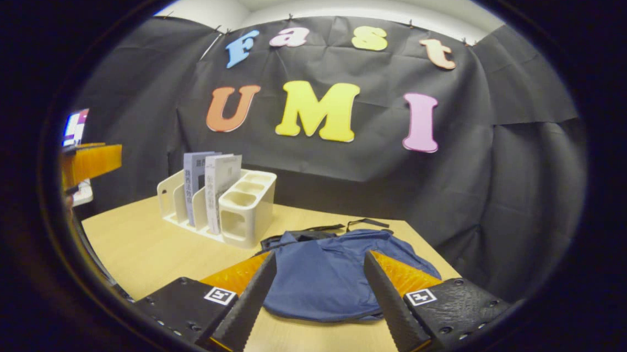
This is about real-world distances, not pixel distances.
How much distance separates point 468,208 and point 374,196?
1.522 feet

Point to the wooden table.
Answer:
[140, 249]

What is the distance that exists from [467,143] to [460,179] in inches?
7.56

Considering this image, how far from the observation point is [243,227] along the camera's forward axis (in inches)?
16.04

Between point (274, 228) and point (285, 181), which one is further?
point (285, 181)

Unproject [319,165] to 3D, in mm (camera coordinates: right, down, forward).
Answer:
(25, -50, 766)

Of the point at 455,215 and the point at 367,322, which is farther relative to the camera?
the point at 455,215

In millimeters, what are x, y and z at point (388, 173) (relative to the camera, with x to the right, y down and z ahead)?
(311, -16, 705)

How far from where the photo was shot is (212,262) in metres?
0.32

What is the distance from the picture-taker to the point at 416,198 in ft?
2.32

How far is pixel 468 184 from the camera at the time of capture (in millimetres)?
584

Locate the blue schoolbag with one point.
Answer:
(327, 278)

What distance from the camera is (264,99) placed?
0.83m

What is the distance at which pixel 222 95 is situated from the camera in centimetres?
88.4

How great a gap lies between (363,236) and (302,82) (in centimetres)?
80.7

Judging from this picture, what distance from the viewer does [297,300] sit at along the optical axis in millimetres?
218

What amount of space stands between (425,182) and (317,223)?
1.651 feet

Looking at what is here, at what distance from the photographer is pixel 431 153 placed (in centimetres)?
64.8

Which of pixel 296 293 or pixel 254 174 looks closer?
pixel 296 293
